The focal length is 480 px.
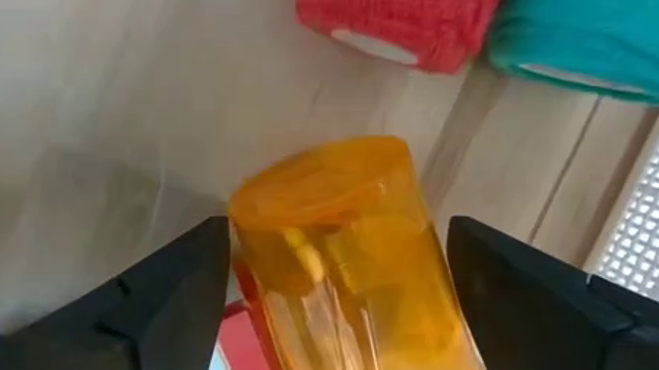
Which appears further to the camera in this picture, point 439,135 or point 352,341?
point 439,135

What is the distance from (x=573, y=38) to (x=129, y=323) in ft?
0.295

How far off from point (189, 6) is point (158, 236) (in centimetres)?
5.2

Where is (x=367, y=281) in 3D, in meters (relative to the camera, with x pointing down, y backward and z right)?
(0.019, -0.096, 0.007)

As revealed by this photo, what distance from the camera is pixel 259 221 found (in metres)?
0.096

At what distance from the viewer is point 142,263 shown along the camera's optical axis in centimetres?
7.9

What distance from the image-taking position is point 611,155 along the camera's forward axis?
14.7 centimetres

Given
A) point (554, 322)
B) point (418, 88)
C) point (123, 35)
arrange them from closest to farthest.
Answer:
point (554, 322) → point (123, 35) → point (418, 88)

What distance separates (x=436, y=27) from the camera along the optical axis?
8.3 cm

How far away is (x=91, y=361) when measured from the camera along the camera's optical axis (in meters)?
0.049

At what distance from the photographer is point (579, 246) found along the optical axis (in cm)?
15.3

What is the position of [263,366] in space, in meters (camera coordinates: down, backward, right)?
(0.041, -0.110, -0.015)

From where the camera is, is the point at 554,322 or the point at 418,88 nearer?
the point at 554,322

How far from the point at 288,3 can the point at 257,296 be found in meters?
0.064

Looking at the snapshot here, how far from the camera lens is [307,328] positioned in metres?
0.098

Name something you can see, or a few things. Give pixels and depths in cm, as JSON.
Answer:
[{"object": "orange bottle", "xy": [345, 252], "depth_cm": 9.4}, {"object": "desk", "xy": [18, 63], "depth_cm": 9.0}]

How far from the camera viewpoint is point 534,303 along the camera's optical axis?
7.7 centimetres

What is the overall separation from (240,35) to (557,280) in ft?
0.254
